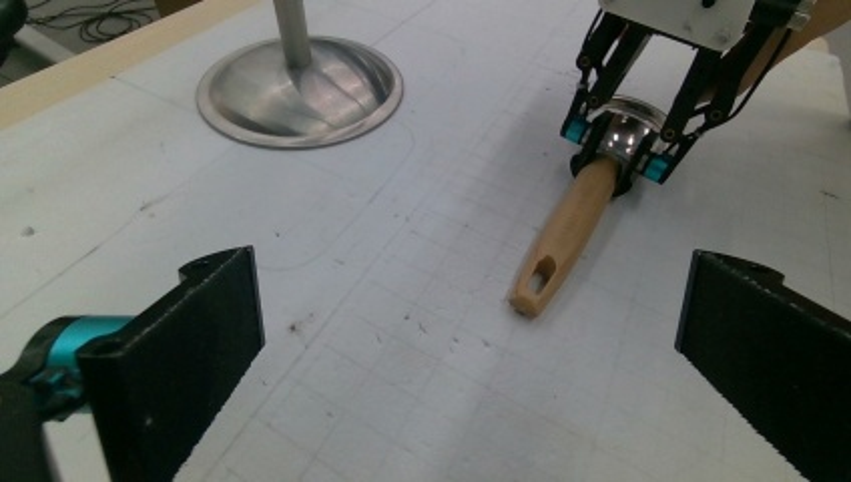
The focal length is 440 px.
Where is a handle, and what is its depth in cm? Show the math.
Location: (577, 213)
Opposite edges: (547, 224), (583, 246)
Apparent size = √((583 − 547)² + (246 − 224)²) = 42 px
True size ≈ 2.2 cm
Distance = focal length × true size ÷ apparent size = 440 × 2.2 ÷ 42 = 23.0 cm
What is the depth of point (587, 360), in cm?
20.1
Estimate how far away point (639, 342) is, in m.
0.209
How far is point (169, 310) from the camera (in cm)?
6.8
